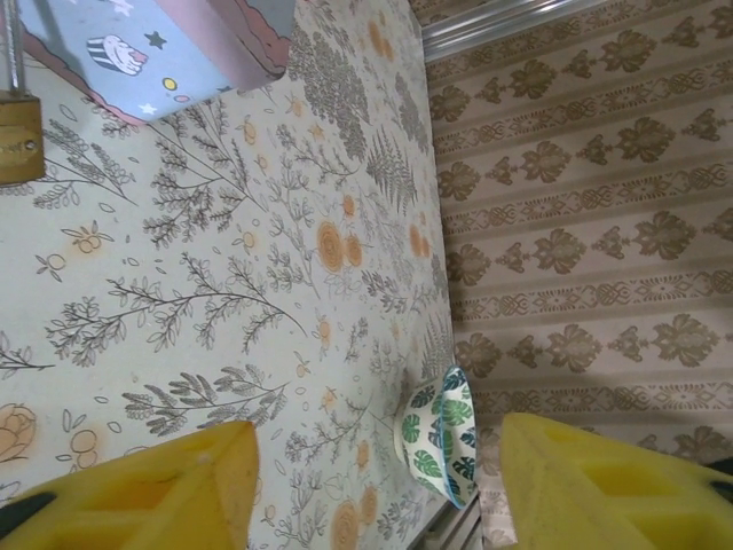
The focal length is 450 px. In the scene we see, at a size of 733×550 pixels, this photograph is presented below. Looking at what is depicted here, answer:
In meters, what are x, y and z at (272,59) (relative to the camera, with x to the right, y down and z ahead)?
(-0.037, -0.081, 0.165)

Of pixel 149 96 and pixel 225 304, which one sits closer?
pixel 149 96

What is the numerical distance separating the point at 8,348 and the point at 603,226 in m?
0.674

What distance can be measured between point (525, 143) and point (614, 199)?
159mm

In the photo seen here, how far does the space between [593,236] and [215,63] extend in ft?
2.003

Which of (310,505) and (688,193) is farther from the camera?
(688,193)

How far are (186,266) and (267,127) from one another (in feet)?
0.400

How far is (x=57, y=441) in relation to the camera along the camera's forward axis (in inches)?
5.86

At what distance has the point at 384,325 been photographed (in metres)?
0.421

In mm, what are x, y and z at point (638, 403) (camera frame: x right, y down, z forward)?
(355, 170, 585)

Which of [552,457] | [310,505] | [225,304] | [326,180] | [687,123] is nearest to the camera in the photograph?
[552,457]

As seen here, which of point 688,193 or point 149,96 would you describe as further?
point 688,193

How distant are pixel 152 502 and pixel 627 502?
0.073m

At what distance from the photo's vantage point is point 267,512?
0.238 meters

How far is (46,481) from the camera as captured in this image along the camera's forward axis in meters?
0.144

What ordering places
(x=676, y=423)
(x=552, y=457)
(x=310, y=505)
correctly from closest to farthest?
(x=552, y=457), (x=310, y=505), (x=676, y=423)

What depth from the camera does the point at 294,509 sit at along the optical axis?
0.260 m

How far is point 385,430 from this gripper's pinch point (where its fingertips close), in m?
0.314

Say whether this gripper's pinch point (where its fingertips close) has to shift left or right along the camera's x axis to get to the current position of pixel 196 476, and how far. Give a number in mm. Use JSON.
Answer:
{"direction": "left", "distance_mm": 29}

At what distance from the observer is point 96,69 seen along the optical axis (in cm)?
16.3

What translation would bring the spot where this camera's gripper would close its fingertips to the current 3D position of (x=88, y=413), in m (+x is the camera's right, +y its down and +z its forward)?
(-0.103, 0.015, 0.066)

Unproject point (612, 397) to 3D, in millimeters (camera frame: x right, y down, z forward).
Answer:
(327, 164, 599)

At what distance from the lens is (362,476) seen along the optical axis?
339 millimetres

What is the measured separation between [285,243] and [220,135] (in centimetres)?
7.7

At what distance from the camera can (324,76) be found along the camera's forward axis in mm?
377

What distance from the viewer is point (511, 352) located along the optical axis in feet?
2.171

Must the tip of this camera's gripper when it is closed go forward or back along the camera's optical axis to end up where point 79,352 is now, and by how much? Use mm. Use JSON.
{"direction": "forward", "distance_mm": 66}
